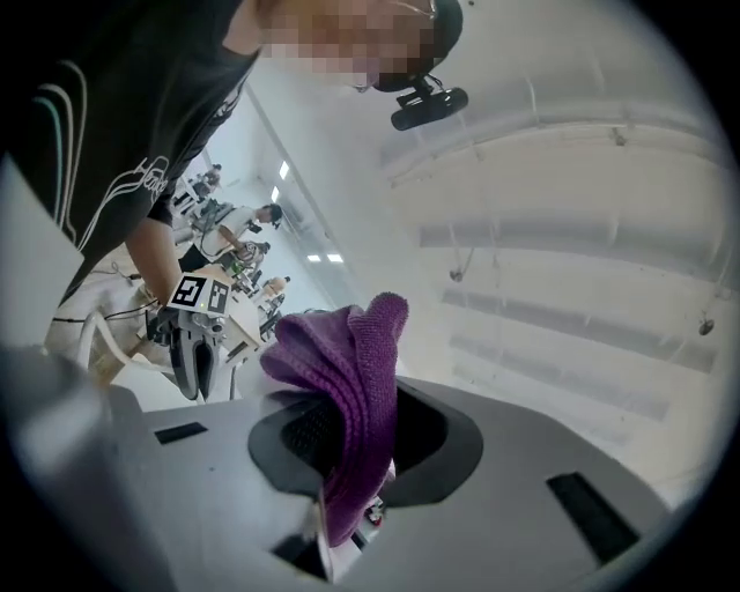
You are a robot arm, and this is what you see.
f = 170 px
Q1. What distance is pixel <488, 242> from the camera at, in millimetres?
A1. 2163 mm

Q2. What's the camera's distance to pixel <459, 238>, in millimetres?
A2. 2498 mm

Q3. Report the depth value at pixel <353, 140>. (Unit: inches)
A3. 84.1 in

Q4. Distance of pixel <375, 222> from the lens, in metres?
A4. 2.725 m

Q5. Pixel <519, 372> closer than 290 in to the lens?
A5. yes

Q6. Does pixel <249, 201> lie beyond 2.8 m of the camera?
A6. yes

